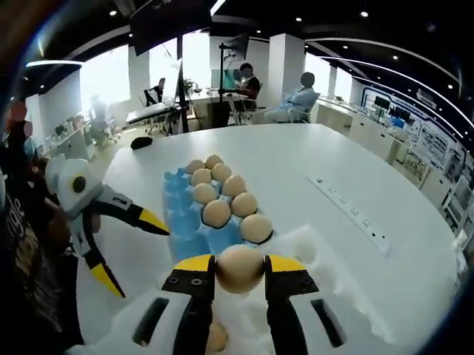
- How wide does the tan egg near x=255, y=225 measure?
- About 4.3 cm.
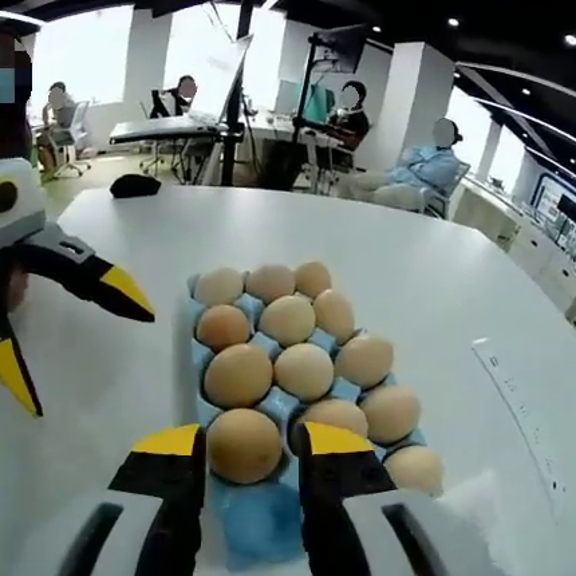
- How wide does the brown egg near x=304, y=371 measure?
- About 3.9 cm.
